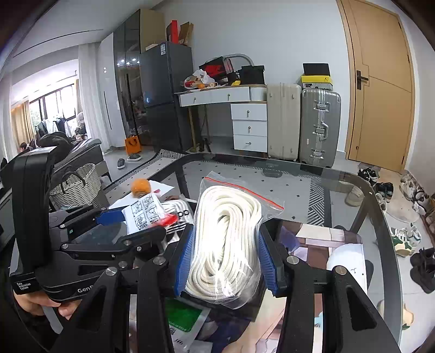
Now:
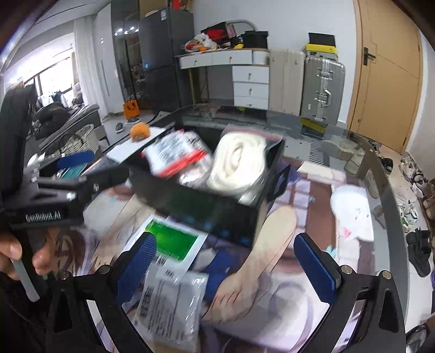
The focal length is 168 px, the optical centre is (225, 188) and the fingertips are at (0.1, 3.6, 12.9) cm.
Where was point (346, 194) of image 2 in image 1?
[343, 255]
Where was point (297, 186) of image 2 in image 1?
[295, 254]
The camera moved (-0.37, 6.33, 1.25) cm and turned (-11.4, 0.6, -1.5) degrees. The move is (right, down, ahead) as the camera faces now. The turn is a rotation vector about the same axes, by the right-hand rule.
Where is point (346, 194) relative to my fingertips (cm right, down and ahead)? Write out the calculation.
In image 1: (343, 255)
Lens distortion: too large to triangulate
Depth by eye ~ 21.7 cm
Right of the camera ~ 19.4 cm
Down from the camera ~ 1.0 cm
Offset = (right, down, depth) - fingertips = (19.4, 1.0, 21.7) - (0.1, 3.6, 12.9) = (19.3, -2.6, 8.8) cm
Between the fingers? no
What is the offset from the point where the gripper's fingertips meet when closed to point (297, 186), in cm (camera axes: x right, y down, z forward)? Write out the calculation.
In image 1: (295, 254)
Lens distortion: too large to triangulate
Depth by eye ~ 23.9 cm
Right of the camera ~ 11.0 cm
Down from the camera ~ -0.3 cm
Offset = (right, down, depth) - fingertips = (11.0, -0.3, 23.9) - (0.1, 3.6, 12.9) = (10.9, -3.9, 11.0) cm
Between the fingers? no
